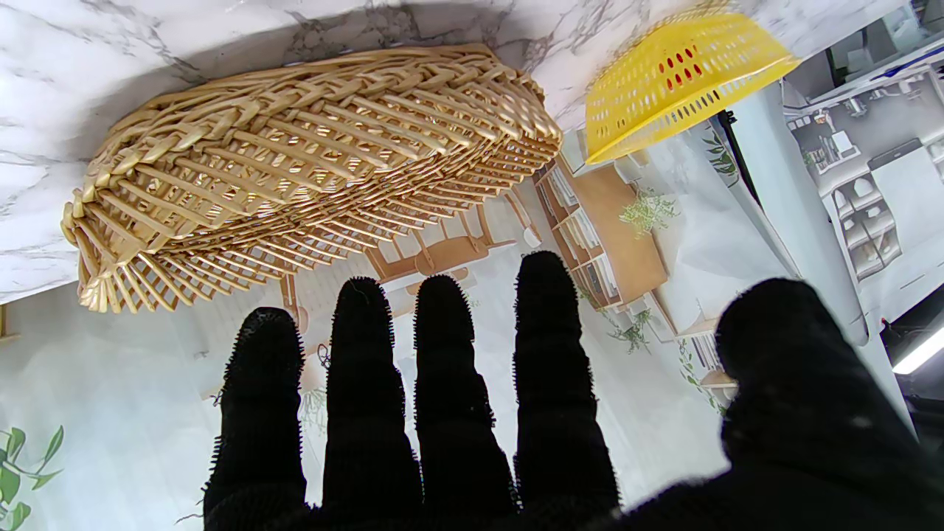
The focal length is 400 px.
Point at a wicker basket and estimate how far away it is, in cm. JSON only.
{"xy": [270, 168], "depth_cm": 16.9}
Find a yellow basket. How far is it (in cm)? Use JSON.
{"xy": [709, 57], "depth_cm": 30.9}
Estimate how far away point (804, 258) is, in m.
1.579
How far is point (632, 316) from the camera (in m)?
1.020
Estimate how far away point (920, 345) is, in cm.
202.1
